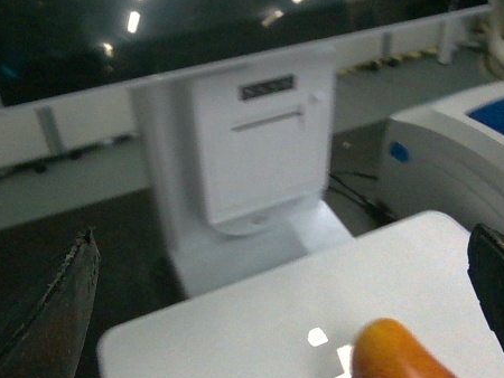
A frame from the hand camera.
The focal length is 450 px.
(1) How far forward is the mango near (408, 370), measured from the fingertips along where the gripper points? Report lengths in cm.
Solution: 9.2 cm
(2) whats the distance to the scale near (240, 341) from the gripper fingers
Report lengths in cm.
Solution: 28.9 cm
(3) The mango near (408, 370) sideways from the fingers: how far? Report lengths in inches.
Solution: right: 3.8 in
